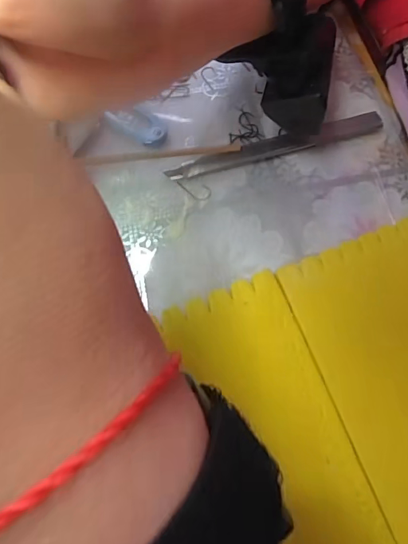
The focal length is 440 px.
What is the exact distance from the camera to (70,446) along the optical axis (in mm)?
76

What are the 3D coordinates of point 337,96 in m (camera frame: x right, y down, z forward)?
(0.088, -0.116, 0.268)

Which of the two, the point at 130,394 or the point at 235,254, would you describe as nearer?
the point at 130,394

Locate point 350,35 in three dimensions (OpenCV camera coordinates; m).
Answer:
(0.105, -0.168, 0.277)

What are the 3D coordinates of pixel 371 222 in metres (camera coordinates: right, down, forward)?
(0.093, -0.031, 0.245)

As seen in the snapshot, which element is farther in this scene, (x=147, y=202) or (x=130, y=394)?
(x=147, y=202)

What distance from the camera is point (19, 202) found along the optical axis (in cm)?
7.3

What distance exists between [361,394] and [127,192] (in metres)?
0.15

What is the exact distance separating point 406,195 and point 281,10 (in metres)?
0.13

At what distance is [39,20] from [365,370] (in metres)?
0.20

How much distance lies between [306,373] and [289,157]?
115mm

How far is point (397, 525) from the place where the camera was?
0.678 feet

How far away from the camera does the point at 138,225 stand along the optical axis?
24.3cm

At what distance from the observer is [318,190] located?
0.811 ft

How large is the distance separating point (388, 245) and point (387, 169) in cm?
5.3

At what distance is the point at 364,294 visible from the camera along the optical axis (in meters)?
0.23

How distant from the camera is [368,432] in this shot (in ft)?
0.71

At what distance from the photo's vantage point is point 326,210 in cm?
24.5

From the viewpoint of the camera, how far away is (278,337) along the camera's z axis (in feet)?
0.71

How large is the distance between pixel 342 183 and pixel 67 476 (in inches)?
8.53
